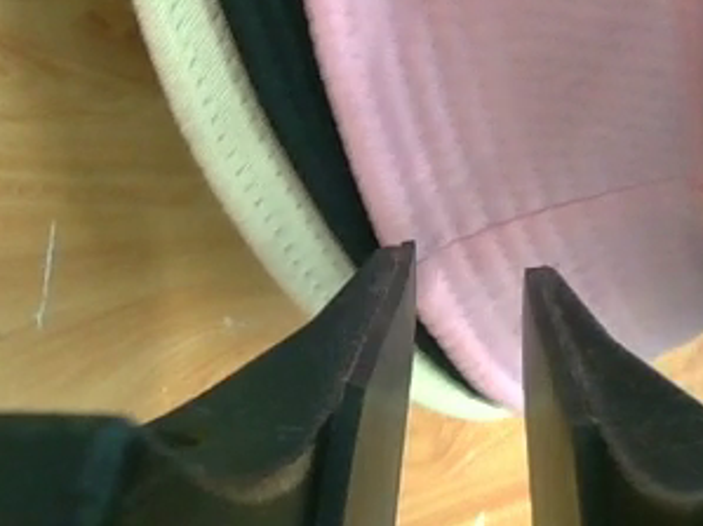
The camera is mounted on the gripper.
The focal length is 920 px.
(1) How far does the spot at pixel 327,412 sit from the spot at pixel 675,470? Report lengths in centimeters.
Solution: 3.2 cm
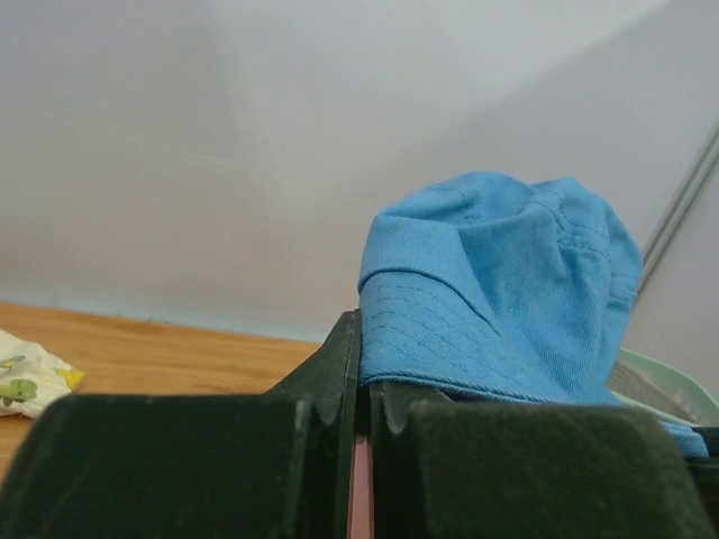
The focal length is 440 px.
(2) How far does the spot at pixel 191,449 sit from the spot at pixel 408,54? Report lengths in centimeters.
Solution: 65.3 cm
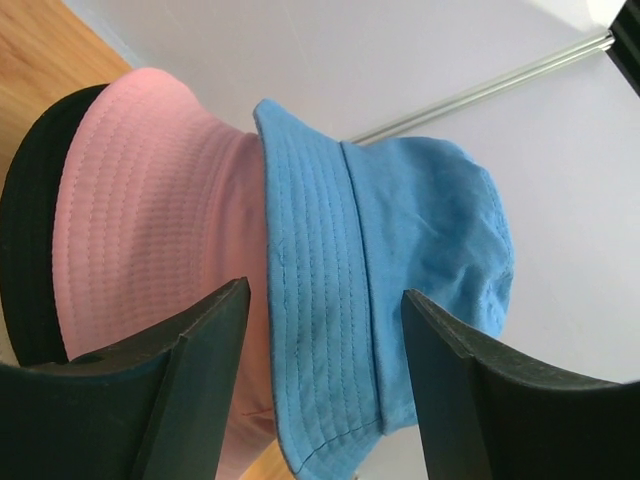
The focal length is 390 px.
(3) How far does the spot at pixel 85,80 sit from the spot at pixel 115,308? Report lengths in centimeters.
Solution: 37.6 cm
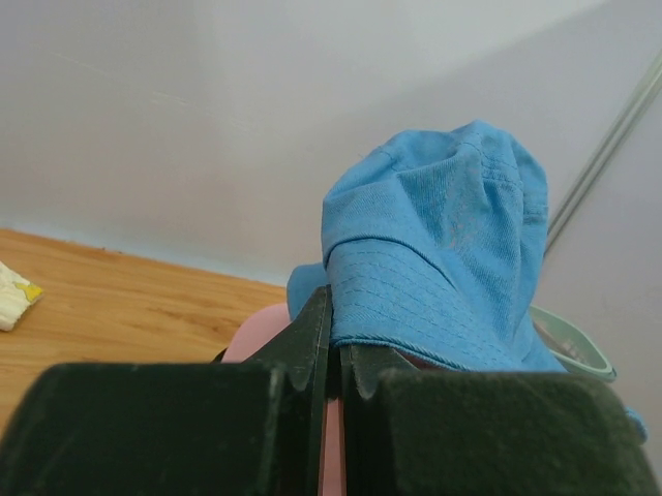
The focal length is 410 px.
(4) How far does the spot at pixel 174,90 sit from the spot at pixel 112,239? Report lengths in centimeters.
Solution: 24.3 cm
